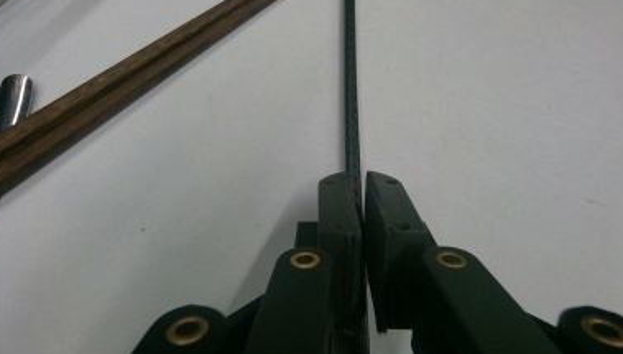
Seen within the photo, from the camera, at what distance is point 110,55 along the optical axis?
0.137m

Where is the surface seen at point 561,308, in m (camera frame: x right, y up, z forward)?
(0.078, -0.041, 0.108)

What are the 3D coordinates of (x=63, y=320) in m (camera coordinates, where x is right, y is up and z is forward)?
(-0.067, -0.039, 0.098)

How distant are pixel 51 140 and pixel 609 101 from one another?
8.37 inches

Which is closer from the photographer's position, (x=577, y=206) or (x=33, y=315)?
(x=33, y=315)

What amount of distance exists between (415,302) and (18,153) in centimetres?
12.6

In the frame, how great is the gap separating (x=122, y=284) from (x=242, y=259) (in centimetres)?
3.4

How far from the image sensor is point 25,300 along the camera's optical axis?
0.326 ft

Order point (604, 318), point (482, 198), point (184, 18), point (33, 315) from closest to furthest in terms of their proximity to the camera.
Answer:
point (604, 318) → point (33, 315) → point (482, 198) → point (184, 18)

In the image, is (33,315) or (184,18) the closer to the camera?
(33,315)

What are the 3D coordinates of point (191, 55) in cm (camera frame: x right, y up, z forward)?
(-4.6, 4.7, 14.0)

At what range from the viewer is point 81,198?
0.113 m

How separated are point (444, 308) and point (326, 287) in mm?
20

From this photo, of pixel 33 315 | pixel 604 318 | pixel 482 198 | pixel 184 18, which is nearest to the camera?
pixel 604 318

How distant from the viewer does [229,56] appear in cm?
14.1

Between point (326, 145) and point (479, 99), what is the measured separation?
0.067 meters

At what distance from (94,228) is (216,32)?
0.086m

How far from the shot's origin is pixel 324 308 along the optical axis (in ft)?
0.188

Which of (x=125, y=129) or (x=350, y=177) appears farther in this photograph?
(x=125, y=129)

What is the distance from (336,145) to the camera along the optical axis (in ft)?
0.417

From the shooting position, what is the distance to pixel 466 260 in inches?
2.70

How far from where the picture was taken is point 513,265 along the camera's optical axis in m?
0.112

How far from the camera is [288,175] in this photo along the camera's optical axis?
121 millimetres
